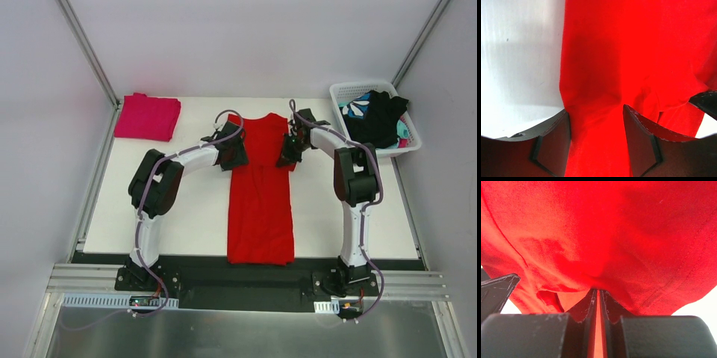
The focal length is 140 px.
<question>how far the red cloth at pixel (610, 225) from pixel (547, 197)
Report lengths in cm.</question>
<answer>5.1 cm</answer>
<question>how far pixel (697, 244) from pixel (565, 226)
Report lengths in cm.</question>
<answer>9.4 cm</answer>
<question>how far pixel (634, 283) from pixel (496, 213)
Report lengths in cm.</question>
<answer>14.1 cm</answer>
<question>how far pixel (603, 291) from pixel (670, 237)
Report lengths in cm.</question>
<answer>6.7 cm</answer>
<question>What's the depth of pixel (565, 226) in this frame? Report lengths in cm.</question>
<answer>11.0 cm</answer>
